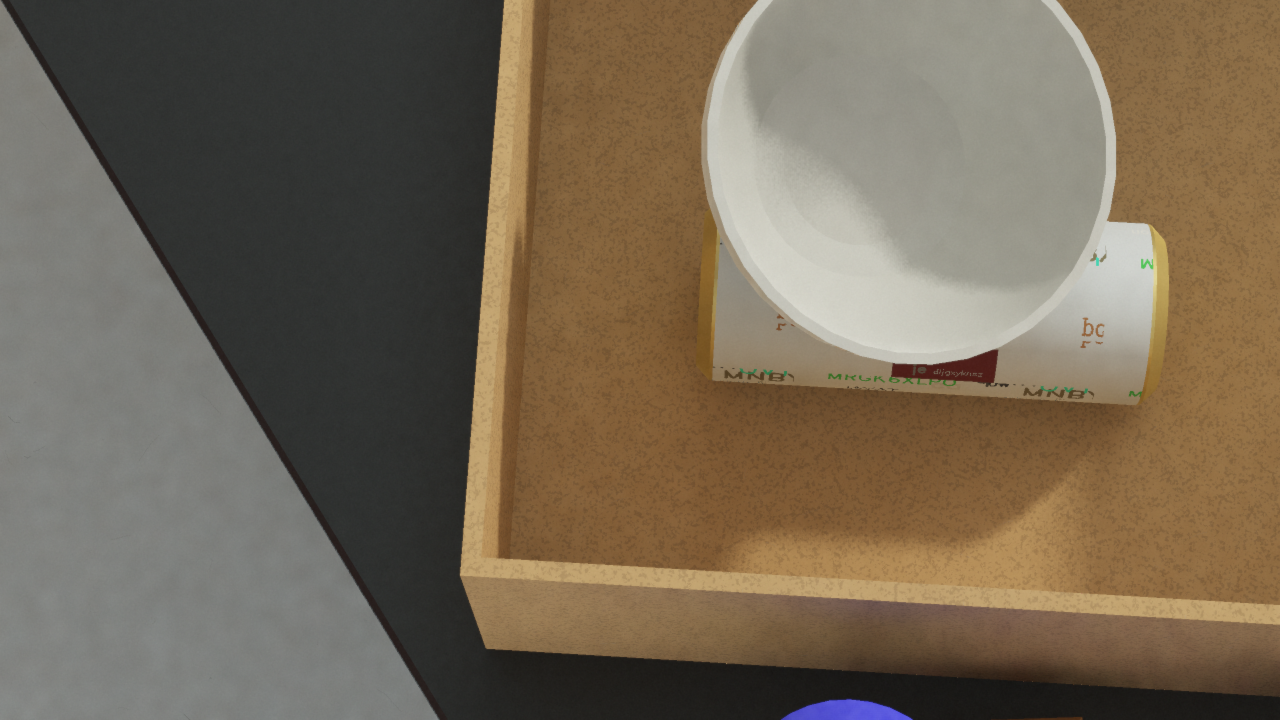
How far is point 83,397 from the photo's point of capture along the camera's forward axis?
190.1 centimetres

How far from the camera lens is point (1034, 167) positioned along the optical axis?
93.7cm

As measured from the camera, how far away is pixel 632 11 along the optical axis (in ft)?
3.346

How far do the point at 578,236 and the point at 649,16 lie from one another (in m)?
0.074

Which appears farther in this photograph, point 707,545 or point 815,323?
point 707,545

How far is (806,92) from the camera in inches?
36.91

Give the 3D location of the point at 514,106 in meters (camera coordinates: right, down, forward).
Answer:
(-0.034, -0.068, 0.890)

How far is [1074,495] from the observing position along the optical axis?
3.220 ft

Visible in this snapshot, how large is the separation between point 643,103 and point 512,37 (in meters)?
0.124

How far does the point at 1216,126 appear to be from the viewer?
1.009m

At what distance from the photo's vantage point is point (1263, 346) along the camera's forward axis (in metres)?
0.992

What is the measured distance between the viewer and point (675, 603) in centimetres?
87.9

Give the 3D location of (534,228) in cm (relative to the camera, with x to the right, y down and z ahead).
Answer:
(-3.2, -4.0, 100.3)

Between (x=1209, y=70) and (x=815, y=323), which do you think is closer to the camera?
(x=815, y=323)

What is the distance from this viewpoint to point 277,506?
1885mm

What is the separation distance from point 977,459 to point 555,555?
5.07 inches

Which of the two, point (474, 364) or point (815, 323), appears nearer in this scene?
point (815, 323)

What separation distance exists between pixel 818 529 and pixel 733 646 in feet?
0.181

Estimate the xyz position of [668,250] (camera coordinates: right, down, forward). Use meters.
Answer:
(0.009, -0.033, 1.001)

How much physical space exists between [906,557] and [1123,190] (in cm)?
13.2

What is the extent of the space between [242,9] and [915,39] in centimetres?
22.0
